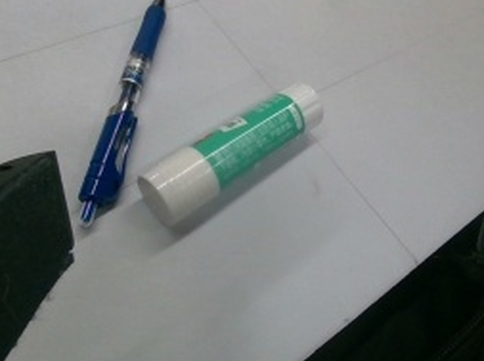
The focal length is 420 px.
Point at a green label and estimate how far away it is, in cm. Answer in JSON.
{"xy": [247, 138], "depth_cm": 18.5}
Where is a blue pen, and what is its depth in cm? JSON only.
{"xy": [104, 178], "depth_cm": 17.9}
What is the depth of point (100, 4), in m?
0.236
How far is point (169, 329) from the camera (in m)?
0.166
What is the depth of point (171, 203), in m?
0.168
